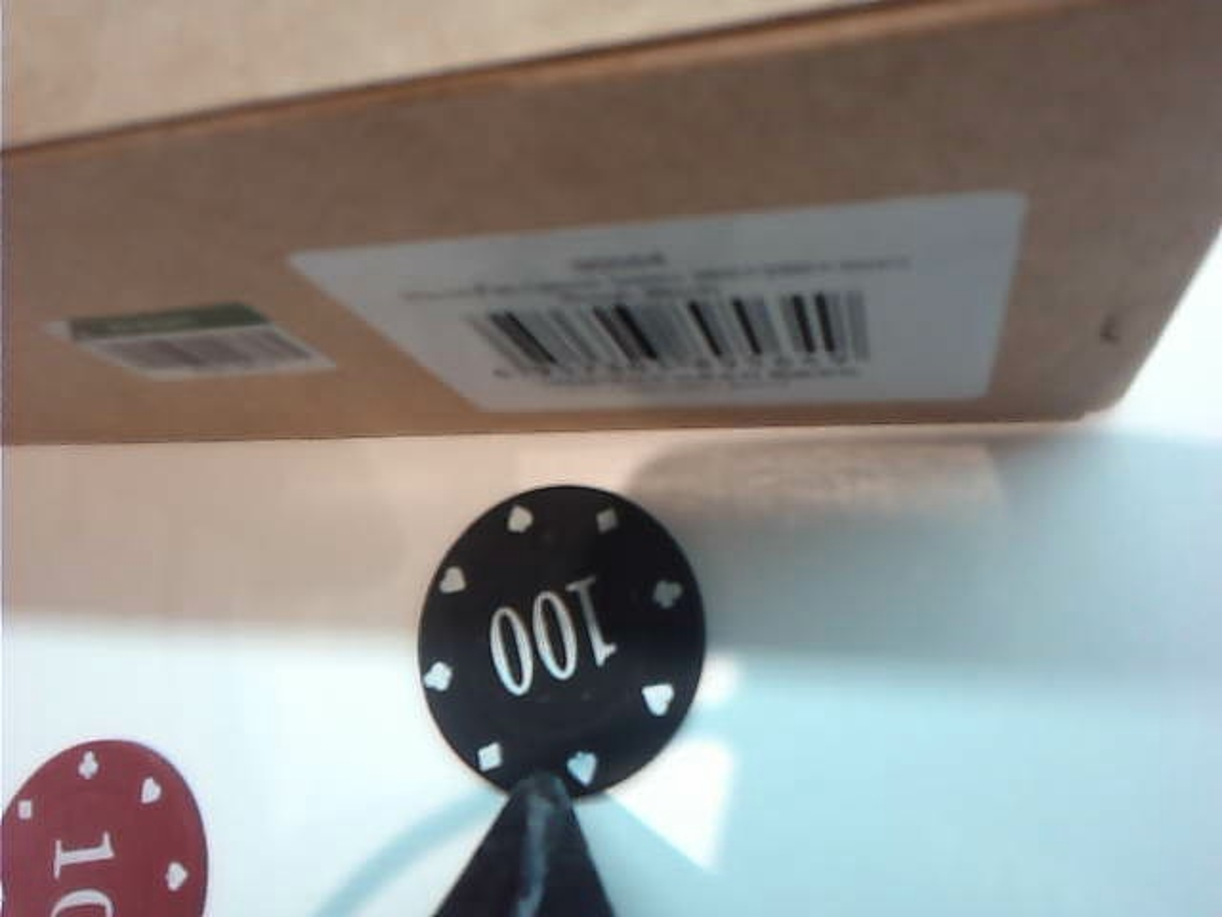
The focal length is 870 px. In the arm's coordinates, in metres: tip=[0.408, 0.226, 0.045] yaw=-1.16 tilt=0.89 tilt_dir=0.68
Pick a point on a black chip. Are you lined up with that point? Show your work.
Black chip: at (562, 625)
Going straight down, the gripper lands at: (581, 786)
Gap right in the image ~ -0.003 m
Gap up in the image ~ 0.020 m
Image right, in the arm's axes = (cos(yaw), sin(yaw)) = (cos(-1.16), sin(-1.16)) = (0.399, -0.917)
Image up, in the arm's axes = (-sin(yaw), cos(yaw)) = (0.917, 0.399)
Move = gap right * image right + gap up * image up = -0.003 * (0.399, -0.917) + 0.020 * (0.917, 0.399) = (0.017, 0.011) m
Goal = tip + move = (0.408, 0.226) + (0.017, 0.011) = (0.425, 0.237) m
Distance to move = sqrt(0.017**2 + 0.011**2) = 0.02025 m
Lined up (within 0.02 m)? 0.02025 >= 0.02, so no
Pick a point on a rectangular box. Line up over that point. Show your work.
Rectangular box: at (940, 209)
Going straight down, the gripper lands at: (581, 786)
Gap right in the image ~ 0.045 m
Gap up in the image ~ 0.045 m
Image right, in the arm's axes = (cos(yaw), sin(yaw)) = (cos(-1.16), sin(-1.16)) = (0.399, -0.917)
Image up, in the arm's axes = (-sin(yaw), cos(yaw)) = (0.917, 0.399)
Move = gap right * image right + gap up * image up = 0.045 * (0.399, -0.917) + 0.045 * (0.917, 0.399) = (0.059, -0.023) m
Goal = tip + move = (0.408, 0.226) + (0.059, -0.023) = (0.467, 0.203) m
Distance to move = sqrt(0.059**2 + (-0.023)**2) = 0.063 m
Already lined up (within 0.02 m)? 0.063 >= 0.02, so no
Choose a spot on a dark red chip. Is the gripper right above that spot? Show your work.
Dark red chip: at (104, 830)
Going straight down, the gripper lands at: (581, 786)
Gap right in the image ~ -0.073 m
Gap up in the image ~ -0.009 m
Image right, in the arm's axes = (cos(yaw), sin(yaw)) = (cos(-1.16), sin(-1.16)) = (0.399, -0.917)
Image up, in the arm's axes = (-sin(yaw), cos(yaw)) = (0.917, 0.399)
Move = gap right * image right + gap up * image up = -0.073 * (0.399, -0.917) + (-0.009) * (0.917, 0.399) = (-0.037, 0.063) m
Goal = tip + move = (0.408, 0.226) + (-0.037, 0.063) = (0.371, 0.289) m
Distance to move = sqrt((-0.037)**2 + 0.063**2) = 0.073 m
Lined up (within 0.02 m)? 0.073 >= 0.02, so no
